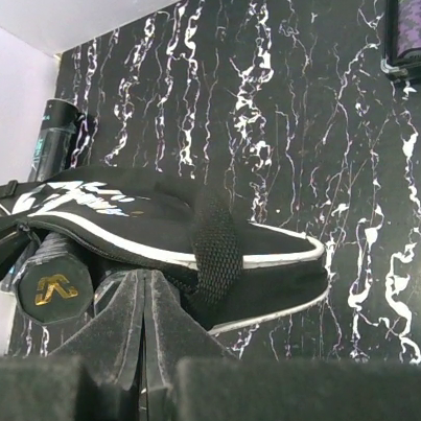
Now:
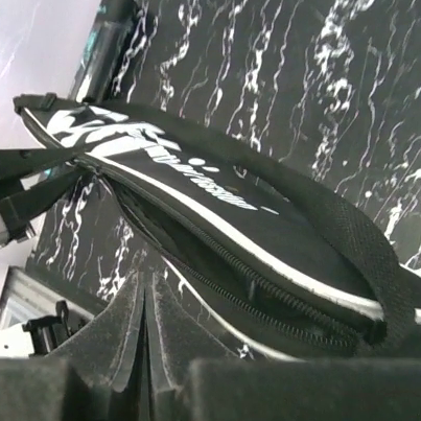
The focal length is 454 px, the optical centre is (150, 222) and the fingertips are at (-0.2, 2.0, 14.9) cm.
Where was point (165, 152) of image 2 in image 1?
[93, 197]
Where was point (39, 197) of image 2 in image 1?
out of view
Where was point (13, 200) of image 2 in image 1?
out of view
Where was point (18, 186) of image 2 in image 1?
out of view
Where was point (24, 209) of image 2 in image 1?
out of view
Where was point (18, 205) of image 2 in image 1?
out of view
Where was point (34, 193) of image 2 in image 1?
out of view
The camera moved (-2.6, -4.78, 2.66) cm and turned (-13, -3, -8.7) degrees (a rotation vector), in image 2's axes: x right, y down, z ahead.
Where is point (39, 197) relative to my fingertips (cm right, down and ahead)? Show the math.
Same point in image 1: out of view, so can't triangulate
Depth ~ 33.4 cm
Right of the camera = (x - centre x) * depth / focal length = (39 - 150) * 33.4 / 454 = -8.2 cm
Down from the camera = (y - centre y) * depth / focal length = (197 - 222) * 33.4 / 454 = -1.8 cm
Offset = (right, down, depth) - fingertips = (-8.2, -1.8, 33.4) - (-0.2, 2.0, 14.9) = (-8.0, -3.8, 18.5) cm
Between the fingers? no
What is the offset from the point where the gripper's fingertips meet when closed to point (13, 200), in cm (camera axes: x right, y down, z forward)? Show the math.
Same point in image 1: out of view, so can't triangulate
Depth ~ 31.0 cm
Right of the camera = (x - centre x) * depth / focal length = (13 - 150) * 31.0 / 454 = -9.4 cm
Down from the camera = (y - centre y) * depth / focal length = (200 - 222) * 31.0 / 454 = -1.5 cm
Offset = (right, down, depth) - fingertips = (-9.4, -1.5, 31.0) - (-0.2, 2.0, 14.9) = (-9.2, -3.5, 16.1) cm
Between the fingers? no
